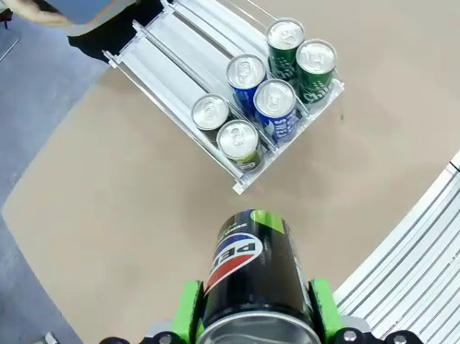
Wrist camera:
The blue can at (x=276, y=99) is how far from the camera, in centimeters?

Roughly 39.8 centimeters.

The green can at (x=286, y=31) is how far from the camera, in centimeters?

Roughly 40.8 centimeters.

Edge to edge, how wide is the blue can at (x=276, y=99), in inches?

Roughly 1.9 inches.

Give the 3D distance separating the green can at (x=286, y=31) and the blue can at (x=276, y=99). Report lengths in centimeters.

Roughly 10.2 centimeters.

